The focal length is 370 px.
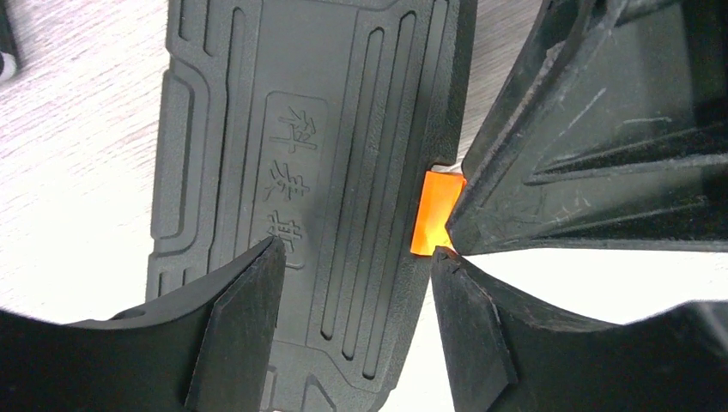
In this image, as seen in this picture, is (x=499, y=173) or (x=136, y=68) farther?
(x=136, y=68)

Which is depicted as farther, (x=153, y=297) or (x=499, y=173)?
(x=153, y=297)

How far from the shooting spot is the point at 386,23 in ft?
0.51

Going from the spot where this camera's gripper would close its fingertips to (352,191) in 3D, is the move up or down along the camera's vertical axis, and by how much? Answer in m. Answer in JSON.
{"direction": "up", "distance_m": 0.025}

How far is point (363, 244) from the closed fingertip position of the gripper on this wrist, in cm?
2.2

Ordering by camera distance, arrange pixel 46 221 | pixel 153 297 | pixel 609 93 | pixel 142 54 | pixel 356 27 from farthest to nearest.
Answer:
pixel 46 221
pixel 142 54
pixel 153 297
pixel 356 27
pixel 609 93

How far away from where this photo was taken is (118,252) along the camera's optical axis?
258mm

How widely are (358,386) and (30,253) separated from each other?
25.8 cm

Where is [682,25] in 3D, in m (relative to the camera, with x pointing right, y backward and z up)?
(0.067, -0.078, 0.038)

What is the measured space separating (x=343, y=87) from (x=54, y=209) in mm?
236

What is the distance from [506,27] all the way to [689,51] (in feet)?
0.48

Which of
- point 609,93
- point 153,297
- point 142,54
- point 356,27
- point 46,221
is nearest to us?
point 609,93

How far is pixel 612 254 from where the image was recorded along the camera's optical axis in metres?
0.23

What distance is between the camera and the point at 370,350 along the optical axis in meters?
0.18

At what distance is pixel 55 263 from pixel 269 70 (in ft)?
0.75

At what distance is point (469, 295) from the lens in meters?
0.10

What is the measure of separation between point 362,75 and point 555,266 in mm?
167

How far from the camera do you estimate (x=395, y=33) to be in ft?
0.51

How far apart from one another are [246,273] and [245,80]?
3.93 inches

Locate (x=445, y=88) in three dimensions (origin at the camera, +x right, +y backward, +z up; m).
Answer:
(0.034, -0.156, 0.050)

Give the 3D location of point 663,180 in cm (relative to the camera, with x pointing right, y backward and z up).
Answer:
(7.9, -9.7, 0.7)

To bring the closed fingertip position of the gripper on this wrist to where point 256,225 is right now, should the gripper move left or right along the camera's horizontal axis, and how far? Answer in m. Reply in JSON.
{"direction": "left", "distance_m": 0.048}

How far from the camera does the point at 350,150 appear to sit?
0.17 metres

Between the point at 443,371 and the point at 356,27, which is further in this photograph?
the point at 443,371

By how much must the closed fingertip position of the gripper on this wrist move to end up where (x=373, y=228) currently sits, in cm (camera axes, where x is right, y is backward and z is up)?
(0.8, -2.0, 0.8)

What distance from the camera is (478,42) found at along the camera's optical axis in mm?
213

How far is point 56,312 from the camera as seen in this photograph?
0.889 ft
